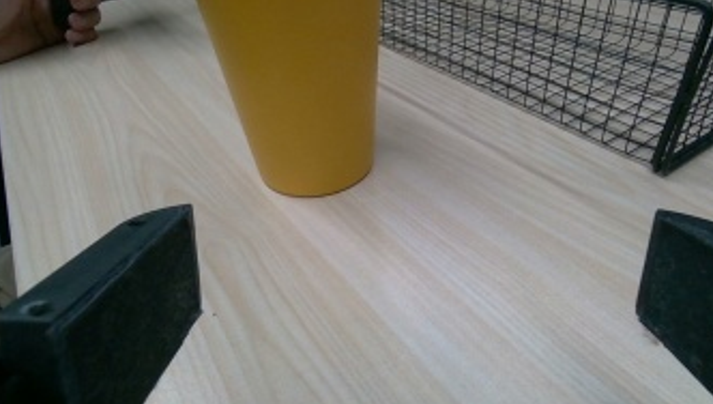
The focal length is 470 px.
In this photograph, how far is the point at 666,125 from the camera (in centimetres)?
20.2

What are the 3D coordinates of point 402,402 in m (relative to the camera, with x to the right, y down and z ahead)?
(0.014, 0.060, 0.140)

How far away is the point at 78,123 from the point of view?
0.30m

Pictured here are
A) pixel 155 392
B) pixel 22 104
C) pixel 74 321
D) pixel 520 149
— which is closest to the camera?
pixel 74 321

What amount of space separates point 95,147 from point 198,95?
0.250 feet

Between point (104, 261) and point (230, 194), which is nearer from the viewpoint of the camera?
point (104, 261)

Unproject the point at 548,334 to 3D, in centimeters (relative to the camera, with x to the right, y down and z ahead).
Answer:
(6.4, 4.4, 15.5)

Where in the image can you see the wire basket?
(606,48)

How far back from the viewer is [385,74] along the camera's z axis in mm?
331

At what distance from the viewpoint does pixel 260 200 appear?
0.22m

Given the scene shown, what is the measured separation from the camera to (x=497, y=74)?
1.037 ft

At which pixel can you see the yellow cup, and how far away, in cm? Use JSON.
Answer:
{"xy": [286, 59], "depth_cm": 17.3}

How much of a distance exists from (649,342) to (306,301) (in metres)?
0.12

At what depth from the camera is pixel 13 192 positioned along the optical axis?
245 millimetres

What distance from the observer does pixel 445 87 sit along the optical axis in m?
0.31

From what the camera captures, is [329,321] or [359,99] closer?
[329,321]

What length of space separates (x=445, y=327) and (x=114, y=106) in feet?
0.90

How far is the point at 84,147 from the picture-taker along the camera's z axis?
0.910ft

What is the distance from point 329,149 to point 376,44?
4.9cm
